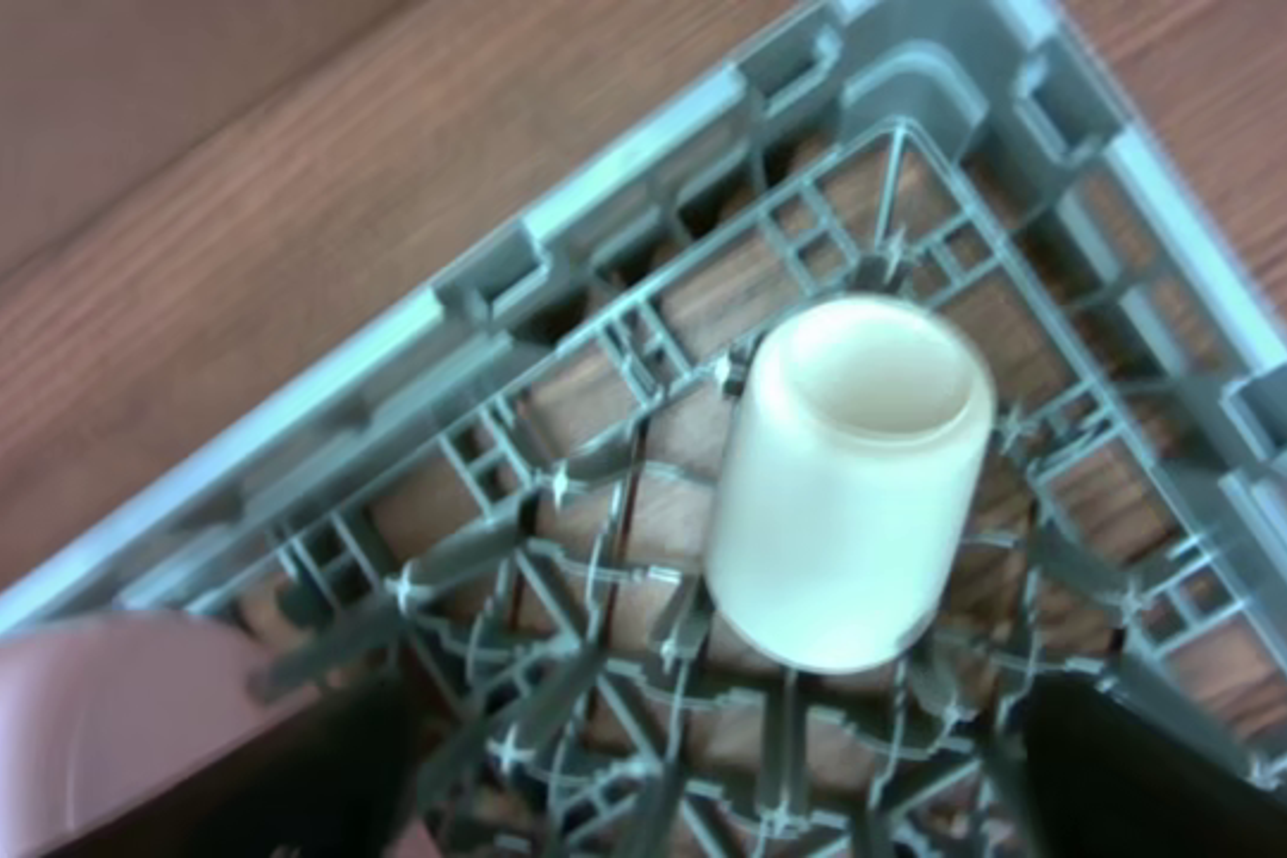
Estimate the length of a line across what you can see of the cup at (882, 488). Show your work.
Physical span ≈ 6.0 cm
Endpoints: (727, 444), (968, 513)
Span in the image = sqrt((968 - 727)^2 + (513 - 444)^2) = 251 px
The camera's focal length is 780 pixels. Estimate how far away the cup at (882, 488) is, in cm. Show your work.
Distance = focal length * physical span / span in the image = 780 * 6.0 / 251 = 18.6 cm
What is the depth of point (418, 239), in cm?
30.6
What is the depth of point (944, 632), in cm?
27.3
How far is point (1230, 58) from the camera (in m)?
0.275
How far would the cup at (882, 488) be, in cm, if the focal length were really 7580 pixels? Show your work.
Distance = focal length * physical span / span in the image = 7580 * 6.0 / 251 = 181.2 cm
